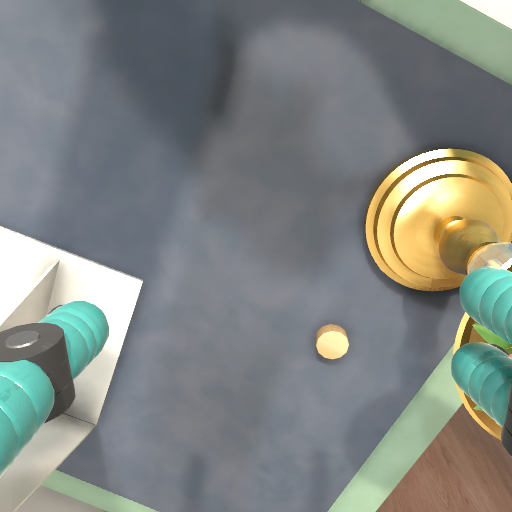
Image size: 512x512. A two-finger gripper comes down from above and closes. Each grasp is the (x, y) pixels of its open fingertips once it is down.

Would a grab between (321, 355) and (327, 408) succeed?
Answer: No

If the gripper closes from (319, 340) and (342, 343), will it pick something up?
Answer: No

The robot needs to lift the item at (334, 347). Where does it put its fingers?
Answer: [[305, 343], [358, 334]]

